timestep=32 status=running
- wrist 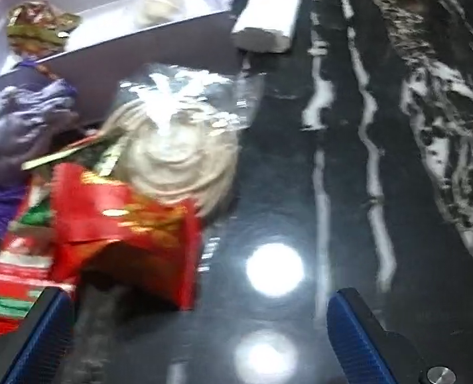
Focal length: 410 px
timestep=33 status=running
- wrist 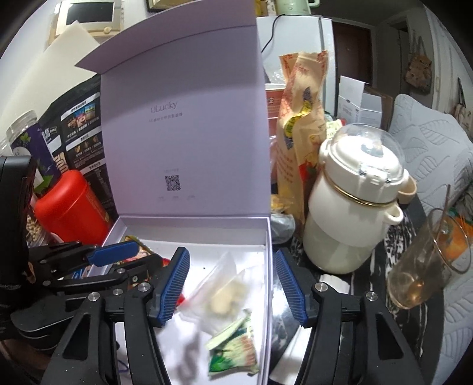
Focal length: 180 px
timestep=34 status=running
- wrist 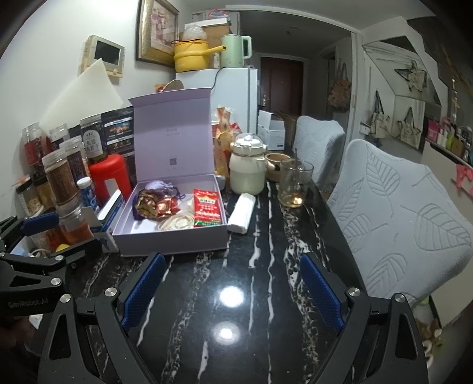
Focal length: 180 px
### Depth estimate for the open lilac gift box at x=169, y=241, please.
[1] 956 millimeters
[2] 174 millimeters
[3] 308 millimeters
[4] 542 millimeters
[3] 308 millimeters

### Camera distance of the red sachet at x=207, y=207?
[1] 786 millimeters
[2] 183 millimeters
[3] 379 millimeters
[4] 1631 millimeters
[3] 379 millimeters

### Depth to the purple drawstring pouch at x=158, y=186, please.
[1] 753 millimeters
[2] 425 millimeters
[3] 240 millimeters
[2] 425 millimeters

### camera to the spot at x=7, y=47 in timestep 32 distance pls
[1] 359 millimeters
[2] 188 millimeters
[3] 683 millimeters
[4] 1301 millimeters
[1] 359 millimeters

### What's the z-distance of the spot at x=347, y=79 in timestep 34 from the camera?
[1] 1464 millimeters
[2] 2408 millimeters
[1] 1464 millimeters

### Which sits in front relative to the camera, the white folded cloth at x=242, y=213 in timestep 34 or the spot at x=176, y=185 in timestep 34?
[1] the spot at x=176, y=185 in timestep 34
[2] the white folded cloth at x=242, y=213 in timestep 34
[2] the white folded cloth at x=242, y=213 in timestep 34

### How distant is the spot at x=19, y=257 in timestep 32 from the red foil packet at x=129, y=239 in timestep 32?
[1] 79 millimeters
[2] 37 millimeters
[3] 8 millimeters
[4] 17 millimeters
[1] 79 millimeters

